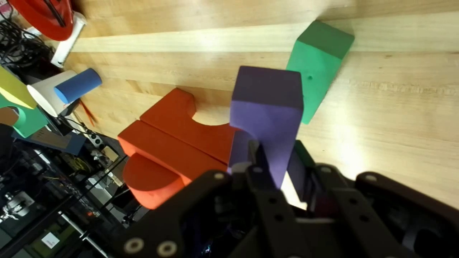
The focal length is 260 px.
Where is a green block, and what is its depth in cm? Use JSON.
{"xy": [317, 68], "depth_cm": 19.9}
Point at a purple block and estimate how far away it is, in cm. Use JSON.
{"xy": [266, 107], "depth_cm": 13.8}
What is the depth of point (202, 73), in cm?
33.2
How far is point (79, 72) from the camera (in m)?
0.548
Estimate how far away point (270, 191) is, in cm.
10.1
